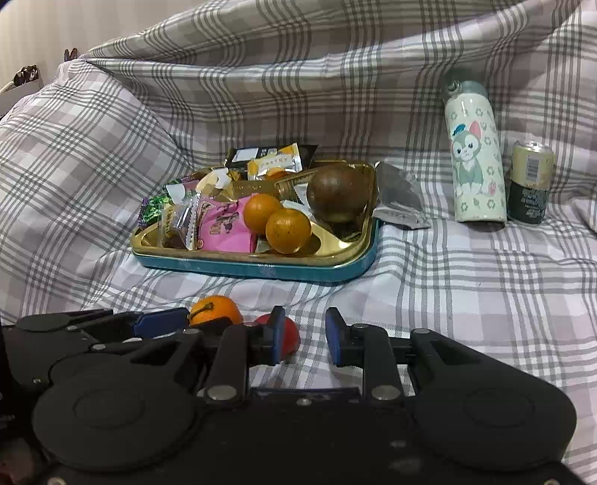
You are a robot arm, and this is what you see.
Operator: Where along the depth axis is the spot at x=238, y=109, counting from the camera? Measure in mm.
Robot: 380mm
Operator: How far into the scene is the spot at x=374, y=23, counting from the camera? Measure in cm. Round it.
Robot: 26cm
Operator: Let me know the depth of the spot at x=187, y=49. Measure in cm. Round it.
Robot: 32cm
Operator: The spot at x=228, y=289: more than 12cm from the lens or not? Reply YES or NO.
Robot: YES
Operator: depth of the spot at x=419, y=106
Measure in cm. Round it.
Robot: 32cm
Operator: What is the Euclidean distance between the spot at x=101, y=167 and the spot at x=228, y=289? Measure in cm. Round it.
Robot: 29cm
